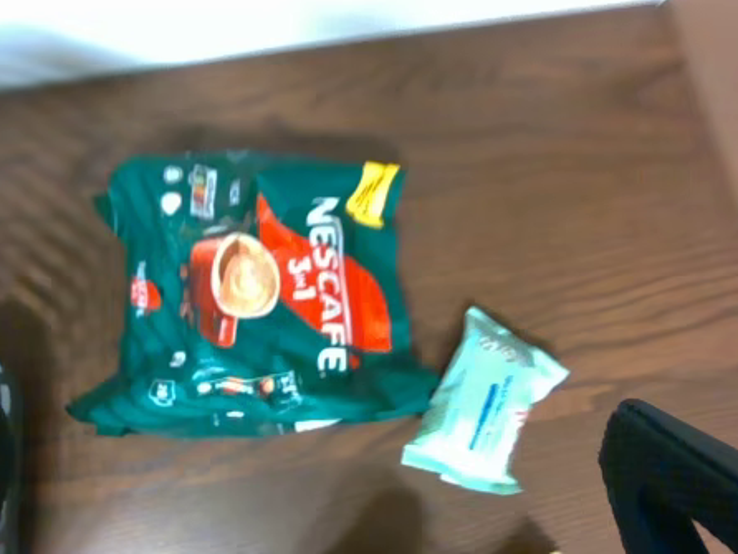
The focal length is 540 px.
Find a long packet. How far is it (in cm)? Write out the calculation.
Location: (502, 374)
Edge pixels: (455, 484), (521, 341)
Span in pixels = √((521 - 455)² + (484 - 341)²) = 157 px
True span ≈ 11.4 cm
Distance from the camera = focal length · true span / span in pixels = 540 · 11.4 / 157 = 39.2 cm
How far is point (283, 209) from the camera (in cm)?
37.8
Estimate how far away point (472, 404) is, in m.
0.37
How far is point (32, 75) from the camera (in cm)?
46.8
